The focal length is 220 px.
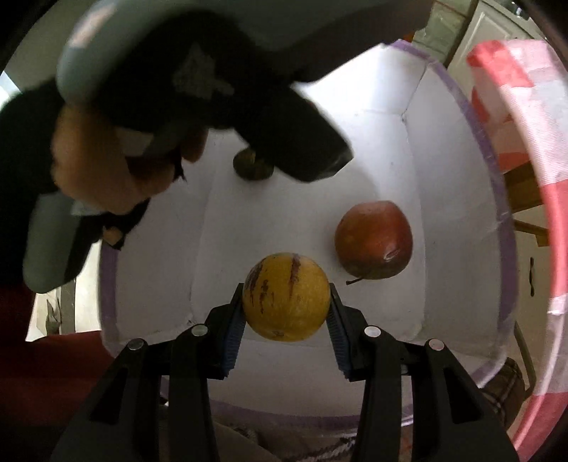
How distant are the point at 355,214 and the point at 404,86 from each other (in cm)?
18.9

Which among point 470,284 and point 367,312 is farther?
point 367,312

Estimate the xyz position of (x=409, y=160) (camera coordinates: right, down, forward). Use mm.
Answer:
(146, -89, 217)

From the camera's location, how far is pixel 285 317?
86mm

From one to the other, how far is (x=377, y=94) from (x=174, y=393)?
314 mm

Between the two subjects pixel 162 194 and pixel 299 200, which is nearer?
pixel 162 194

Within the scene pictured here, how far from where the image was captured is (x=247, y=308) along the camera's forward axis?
0.306ft

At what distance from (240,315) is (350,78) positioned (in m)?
0.265

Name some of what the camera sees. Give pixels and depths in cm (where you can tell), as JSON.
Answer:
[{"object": "red-and-white checked tablecloth", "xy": [533, 160]}, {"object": "dark fruit", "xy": [248, 166], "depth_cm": 19.7}, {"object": "apple", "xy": [373, 240], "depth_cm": 13.9}, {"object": "box", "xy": [497, 220]}]

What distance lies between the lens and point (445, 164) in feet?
0.518

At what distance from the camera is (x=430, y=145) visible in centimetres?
18.0

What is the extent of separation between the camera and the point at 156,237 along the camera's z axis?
0.139 m

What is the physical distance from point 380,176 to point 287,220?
0.366 ft

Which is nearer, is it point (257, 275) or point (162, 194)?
point (257, 275)

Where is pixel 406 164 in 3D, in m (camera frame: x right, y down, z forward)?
(0.140, -0.083, 0.216)

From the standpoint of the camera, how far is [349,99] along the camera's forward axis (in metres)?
0.231

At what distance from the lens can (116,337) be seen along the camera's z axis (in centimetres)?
8.9

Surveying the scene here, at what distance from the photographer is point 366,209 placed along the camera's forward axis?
0.154 m
